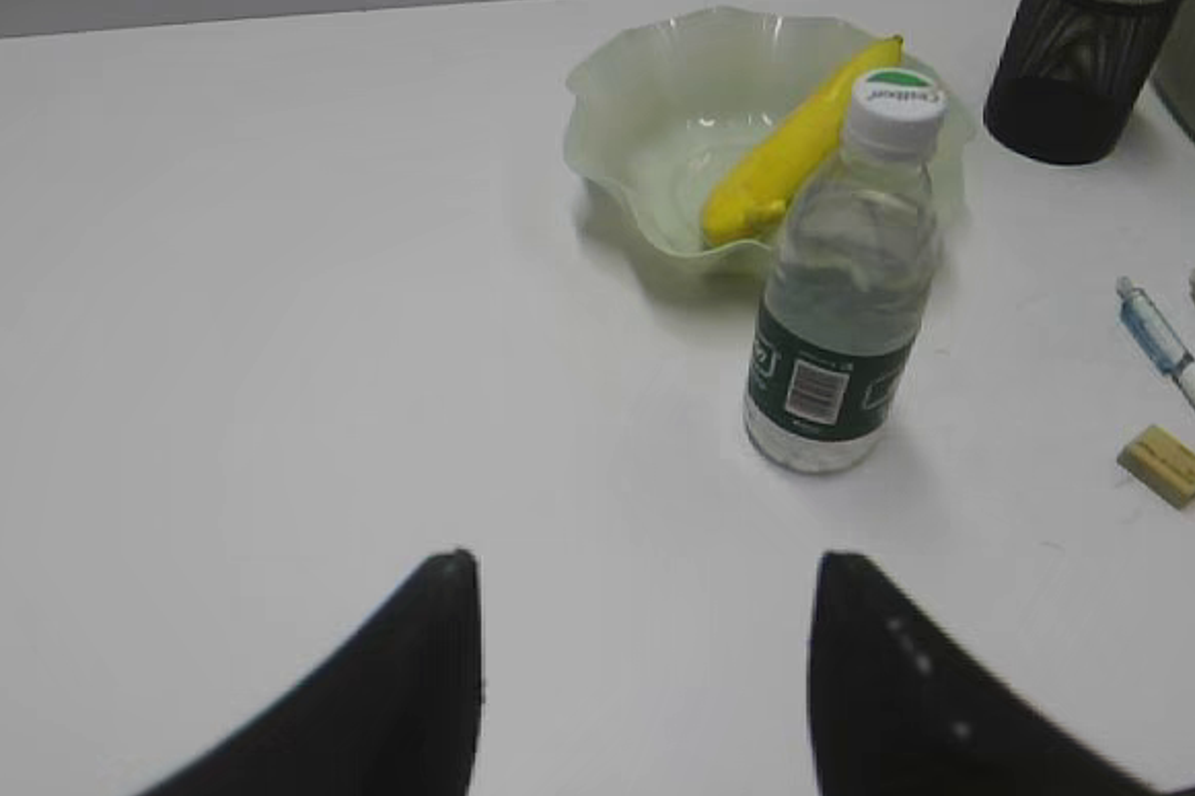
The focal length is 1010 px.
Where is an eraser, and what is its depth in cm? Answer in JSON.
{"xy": [1152, 457], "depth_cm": 42.3}
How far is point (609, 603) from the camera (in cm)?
38.0
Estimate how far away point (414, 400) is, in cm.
44.5
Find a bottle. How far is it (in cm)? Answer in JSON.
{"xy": [860, 245], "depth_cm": 34.2}
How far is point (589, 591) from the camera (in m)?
0.384
